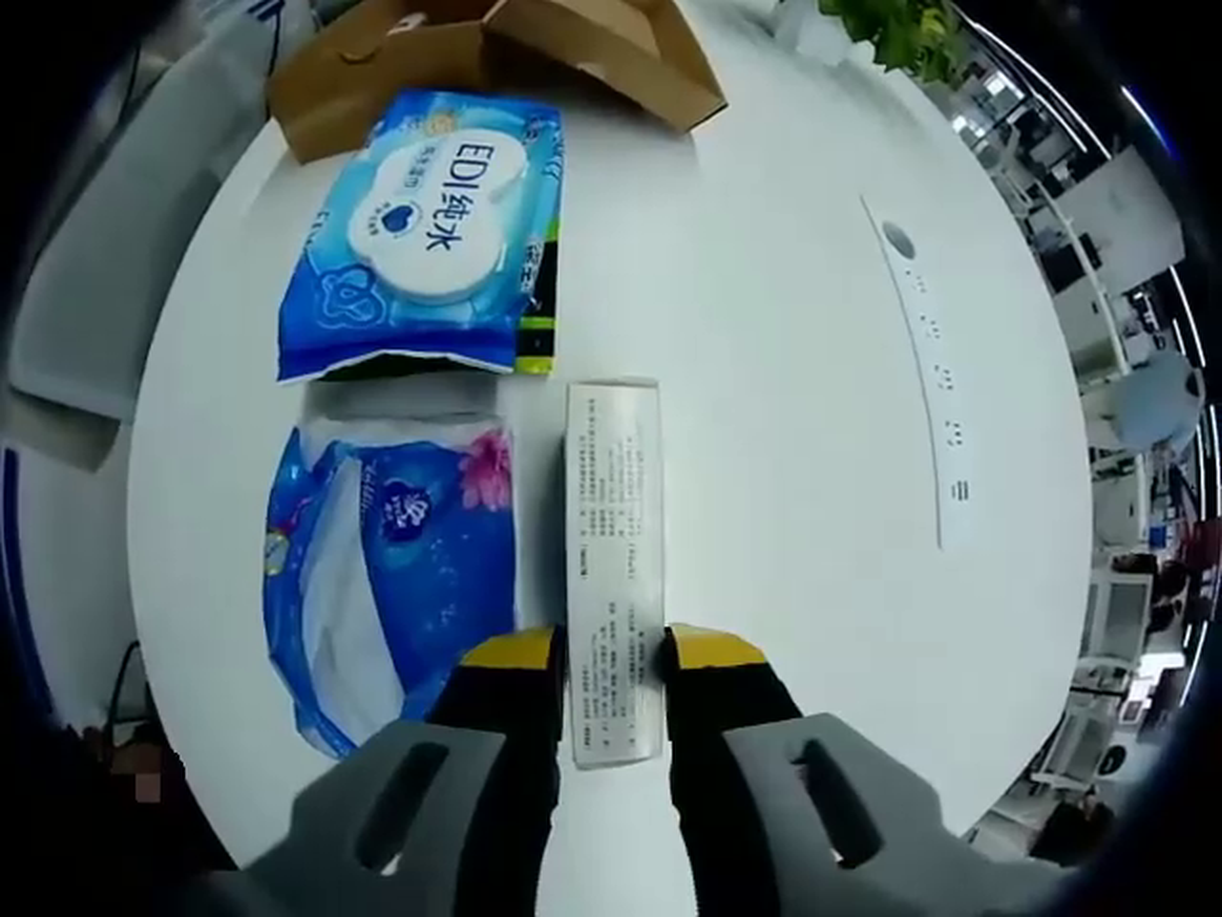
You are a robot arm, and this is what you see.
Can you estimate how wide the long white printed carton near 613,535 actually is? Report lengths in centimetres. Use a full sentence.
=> The long white printed carton near 613,535 measures 2.7 cm across.
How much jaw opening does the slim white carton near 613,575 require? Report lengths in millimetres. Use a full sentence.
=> The slim white carton near 613,575 has a width of 27 mm.
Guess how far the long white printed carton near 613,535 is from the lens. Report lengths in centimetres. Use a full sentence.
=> The long white printed carton near 613,535 sits 11.0 cm from the camera.
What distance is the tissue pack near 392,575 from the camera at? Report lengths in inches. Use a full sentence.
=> Looking through the camera, the tissue pack near 392,575 is about 3.8 in away.
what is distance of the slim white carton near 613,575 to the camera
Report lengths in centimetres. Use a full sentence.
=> The estimated depth of the slim white carton near 613,575 from the camera is 10.8 cm.
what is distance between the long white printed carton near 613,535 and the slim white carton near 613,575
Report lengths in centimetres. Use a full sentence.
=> The real-world distance between the long white printed carton near 613,535 and the slim white carton near 613,575 is approximately 1.1 cm.
